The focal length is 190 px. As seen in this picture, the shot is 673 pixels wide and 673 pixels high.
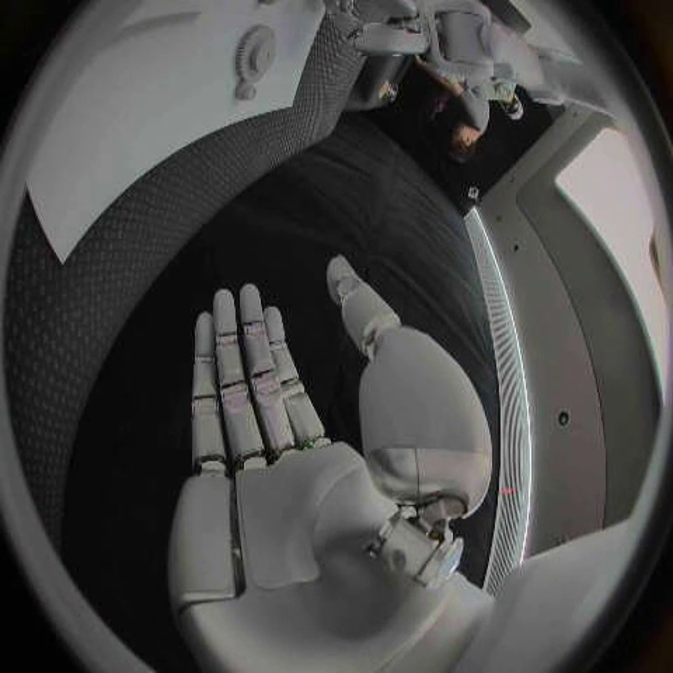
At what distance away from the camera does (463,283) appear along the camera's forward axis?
1374 millimetres

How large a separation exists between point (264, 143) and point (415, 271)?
38.76 inches

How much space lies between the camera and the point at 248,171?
0.267 meters

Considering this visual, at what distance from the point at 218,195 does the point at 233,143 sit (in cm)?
6.8

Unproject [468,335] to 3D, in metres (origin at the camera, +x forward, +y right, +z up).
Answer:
(1.148, 1.004, -0.006)

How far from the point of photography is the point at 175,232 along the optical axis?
0.584ft

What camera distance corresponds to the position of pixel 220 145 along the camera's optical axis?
0.169m

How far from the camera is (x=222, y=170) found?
0.660 ft

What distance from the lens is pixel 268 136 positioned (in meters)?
0.252

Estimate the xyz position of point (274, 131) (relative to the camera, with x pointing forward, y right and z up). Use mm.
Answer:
(255, -104, 298)

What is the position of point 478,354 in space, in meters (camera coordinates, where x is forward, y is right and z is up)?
(1.166, 1.127, -0.118)

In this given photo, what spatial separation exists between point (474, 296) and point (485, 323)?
234 millimetres

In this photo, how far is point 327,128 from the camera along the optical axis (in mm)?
472

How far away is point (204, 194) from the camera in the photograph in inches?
7.64

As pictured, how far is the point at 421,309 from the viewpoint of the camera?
93.1cm
